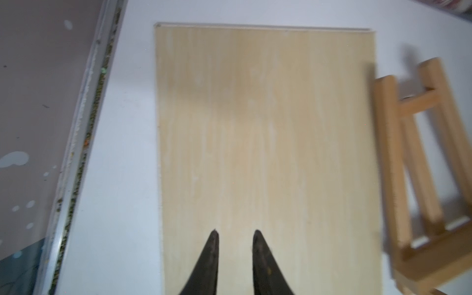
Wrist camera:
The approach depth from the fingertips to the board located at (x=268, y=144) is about 13.7 centimetres.
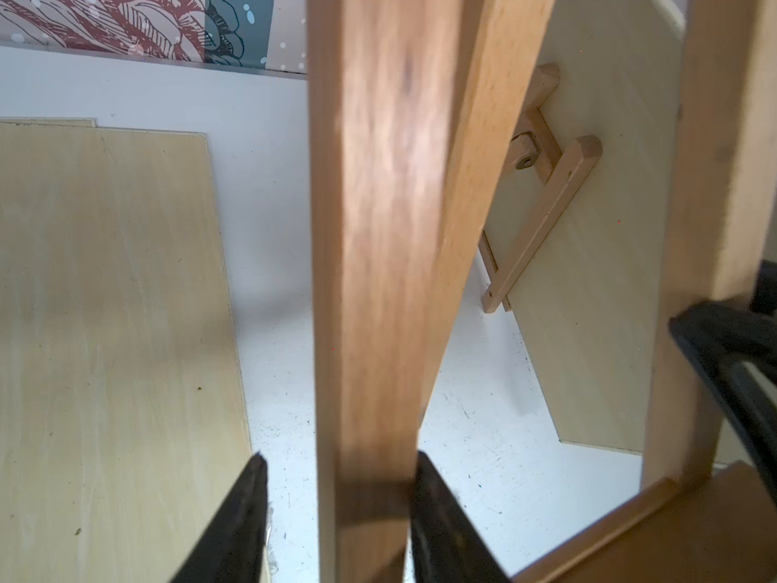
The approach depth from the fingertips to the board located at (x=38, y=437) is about 12.4 centimetres.
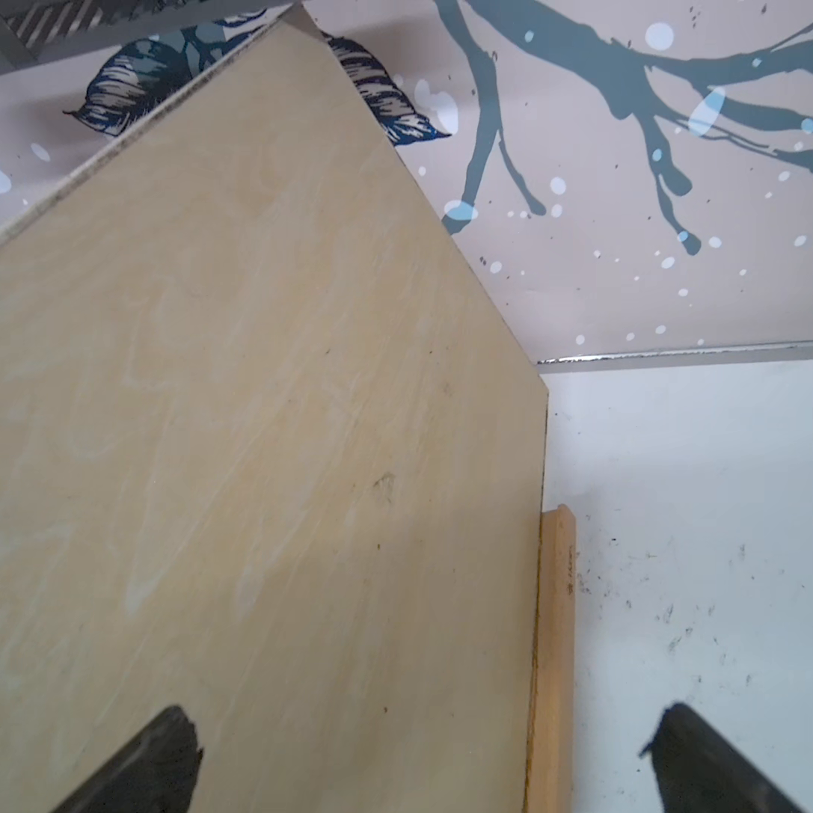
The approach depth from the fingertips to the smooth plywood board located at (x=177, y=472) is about 6.8 centimetres.
